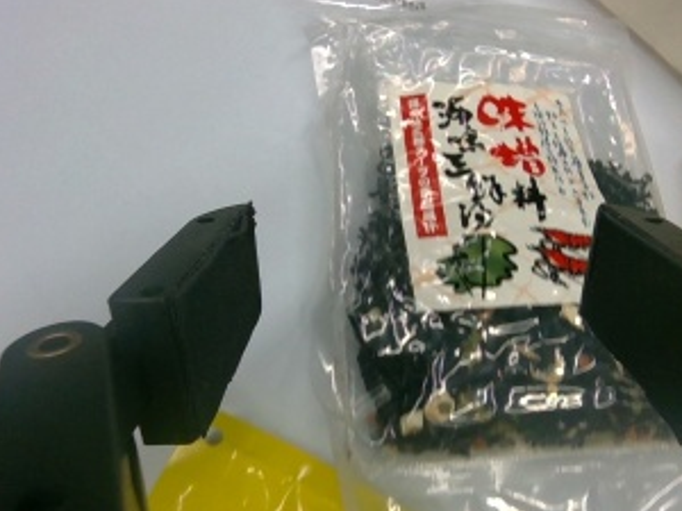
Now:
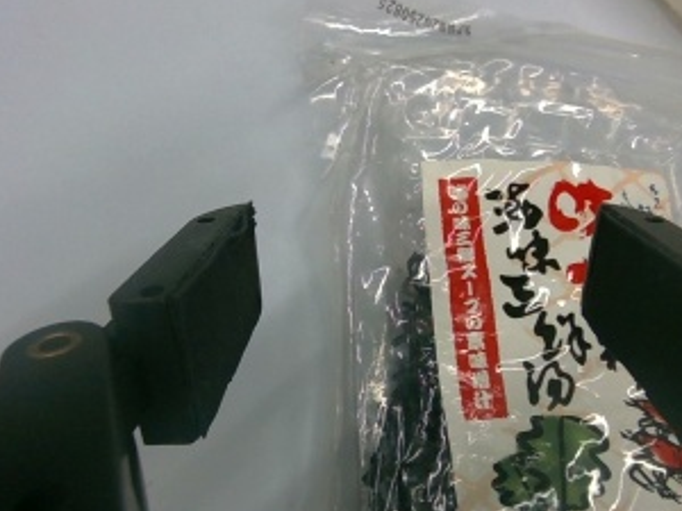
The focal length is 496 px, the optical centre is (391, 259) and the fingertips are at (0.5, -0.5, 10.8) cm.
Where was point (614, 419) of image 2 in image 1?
[522, 237]
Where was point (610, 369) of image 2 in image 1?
[520, 208]
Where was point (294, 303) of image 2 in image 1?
[302, 177]
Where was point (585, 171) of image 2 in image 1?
[505, 89]
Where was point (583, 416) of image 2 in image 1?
[499, 234]
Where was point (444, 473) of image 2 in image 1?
[403, 267]
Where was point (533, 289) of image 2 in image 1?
[465, 161]
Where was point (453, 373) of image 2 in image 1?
[410, 211]
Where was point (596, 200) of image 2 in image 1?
[513, 108]
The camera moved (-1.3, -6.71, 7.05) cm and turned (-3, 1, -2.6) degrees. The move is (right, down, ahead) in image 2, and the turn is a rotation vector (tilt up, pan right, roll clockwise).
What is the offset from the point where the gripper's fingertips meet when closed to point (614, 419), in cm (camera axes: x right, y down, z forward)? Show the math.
Match in image 1: (522, 237)
Lens distortion: small
Corrected for the turn = (522, 237) rotated by (3, -1, 2.6) degrees = (515, 217)
Shift in y = 217 − 419 = -202 px
Pixels from centre = 217 − 259 = -42 px
Depth = (focal length × move down − pixels from centre × move ahead) / shift = (496 × (-6.71) − (-42) × 7.05) / (-202) = (-3328.16 − (-296.1)) / (-202) = -3032.06 / (-202) = 15.0 cm
Right of the camera = (x − centre x) × depth / focal length = (614 − 391) × 15.0 / 496 = 6.7 cm
Down from the camera = (y − centre y) × depth / focal length = (419 − 259) × 15.0 / 496 = 4.8 cm
Offset = (right, down, depth) − fingertips = (6.7, 4.8, 15.0) − (0.5, -0.5, 10.8) = (6.2, 5.3, 4.2) cm
Would the fingertips close on that exact spot? no
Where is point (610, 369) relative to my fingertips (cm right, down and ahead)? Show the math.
Match in image 1: (520, 208)
Lens distortion: small
Corrected for the turn = (520, 208) rotated by (3, -1, 2.6) degrees = (514, 188)
Shift in y = 188 − 369 = -181 px
Pixels from centre = 188 − 259 = -71 px
Depth = (focal length × move down − pixels from centre × move ahead) / shift = (496 × (-6.71) − (-71) × 7.05) / (-181) = (-3328.16 − (-500.55)) / (-181) = -2827.61 / (-181) = 15.6 cm
Right of the camera = (x − centre x) × depth / focal length = (610 − 391) × 15.6 / 496 = 6.9 cm
Down from the camera = (y − centre y) × depth / focal length = (369 − 259) × 15.6 / 496 = 3.5 cm
Offset = (right, down, depth) − fingertips = (6.9, 3.5, 15.6) − (0.5, -0.5, 10.8) = (6.4, 4.0, 4.8) cm
Would the fingertips close on that exact spot? no
